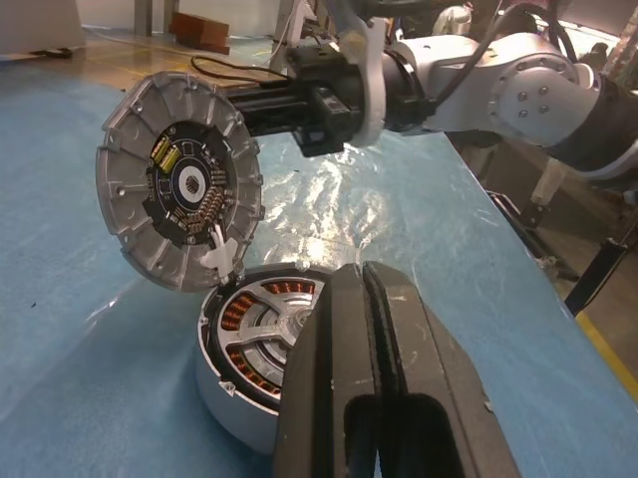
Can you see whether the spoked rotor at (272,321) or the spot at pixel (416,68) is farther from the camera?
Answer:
For the spoked rotor at (272,321) versus the spot at pixel (416,68), the deeper object is the spot at pixel (416,68).
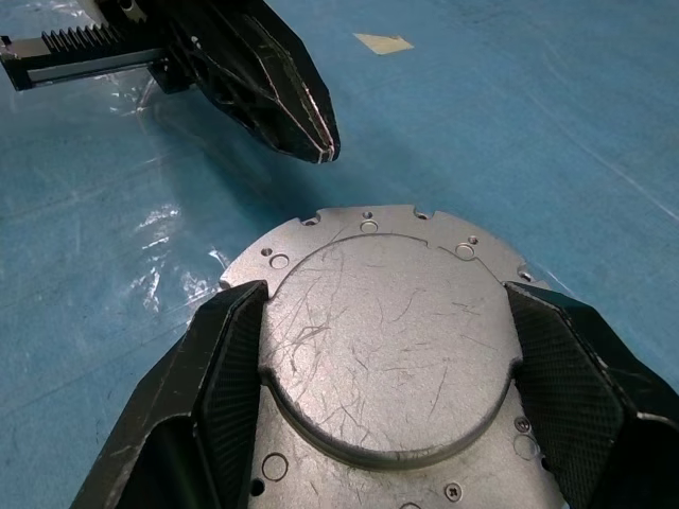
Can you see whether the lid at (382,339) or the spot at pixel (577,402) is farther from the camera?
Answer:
For the lid at (382,339) versus the spot at pixel (577,402), the deeper object is the lid at (382,339).
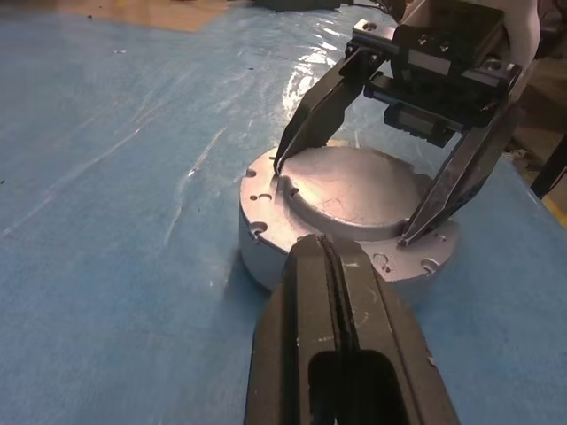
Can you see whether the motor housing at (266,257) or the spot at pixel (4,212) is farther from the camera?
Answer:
For the motor housing at (266,257) versus the spot at pixel (4,212), the deeper object is the spot at pixel (4,212).
